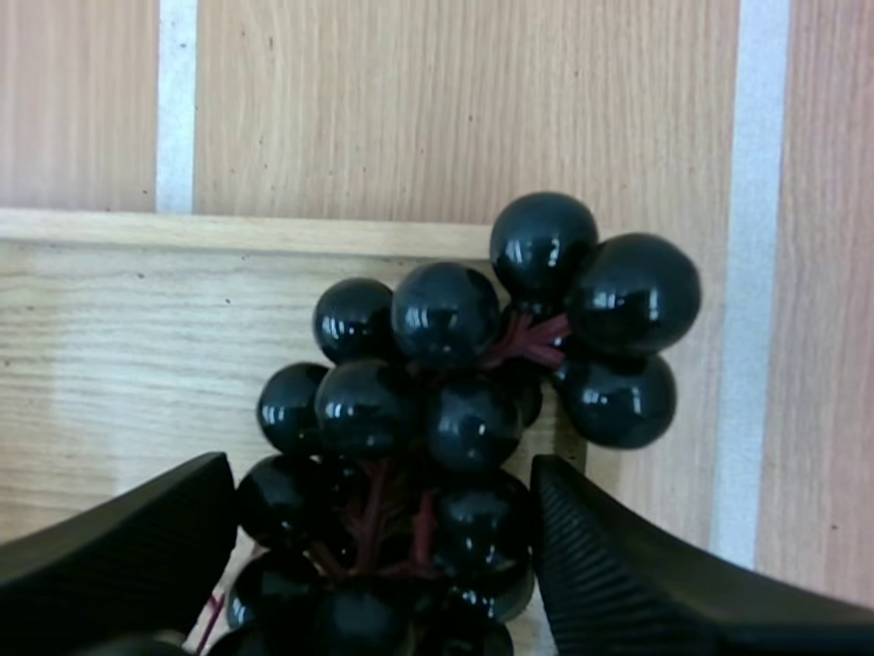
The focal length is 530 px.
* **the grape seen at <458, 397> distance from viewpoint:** 9.5 cm
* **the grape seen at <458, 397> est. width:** 1.8 cm
